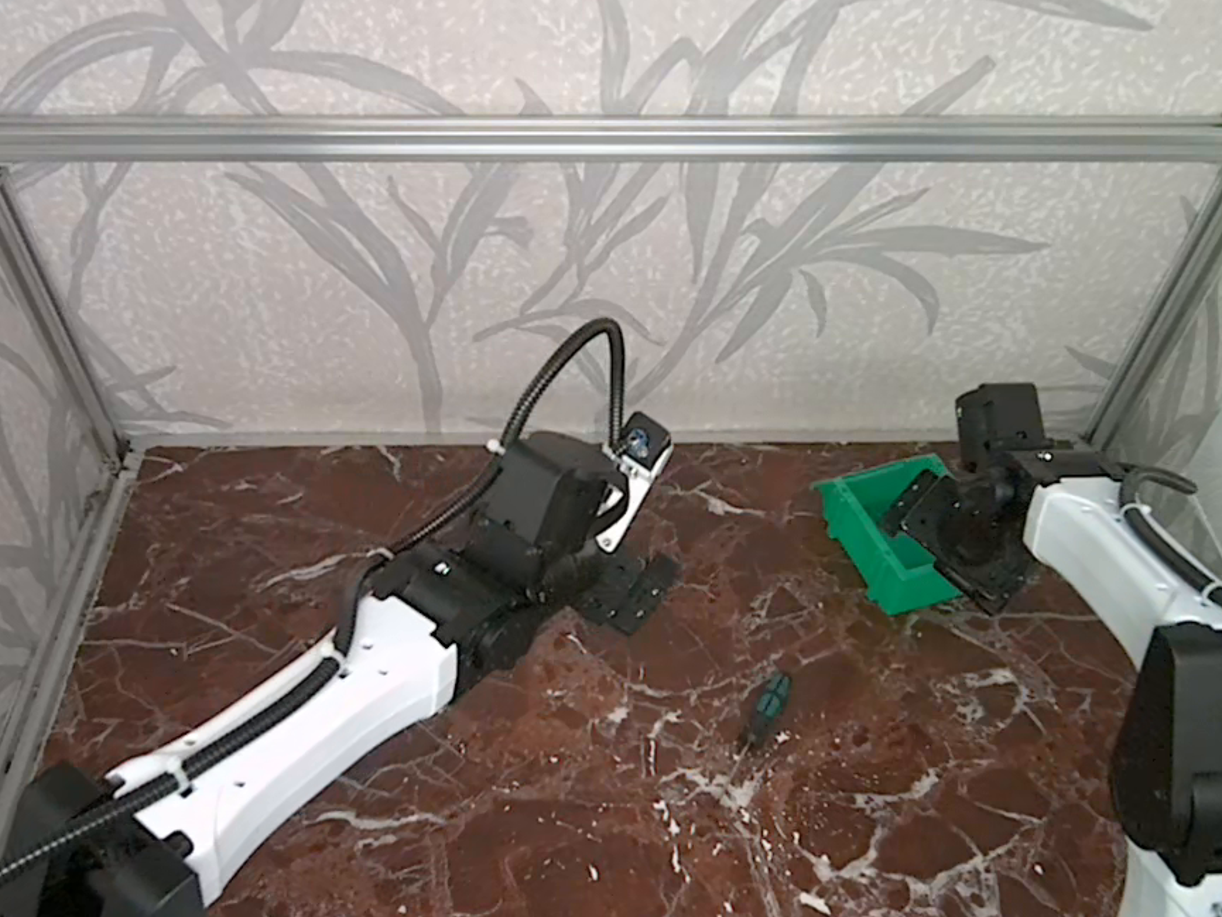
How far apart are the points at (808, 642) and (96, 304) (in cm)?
83.7
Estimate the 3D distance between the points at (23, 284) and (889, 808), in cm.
99.0
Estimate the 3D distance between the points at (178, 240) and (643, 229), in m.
0.48
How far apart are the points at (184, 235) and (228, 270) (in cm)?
5.7
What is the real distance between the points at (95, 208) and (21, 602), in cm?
41.4
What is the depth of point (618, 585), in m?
0.74
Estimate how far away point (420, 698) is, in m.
0.57
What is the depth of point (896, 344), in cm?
118.9
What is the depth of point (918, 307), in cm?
114.9
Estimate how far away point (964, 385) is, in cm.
123.4
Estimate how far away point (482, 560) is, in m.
0.64
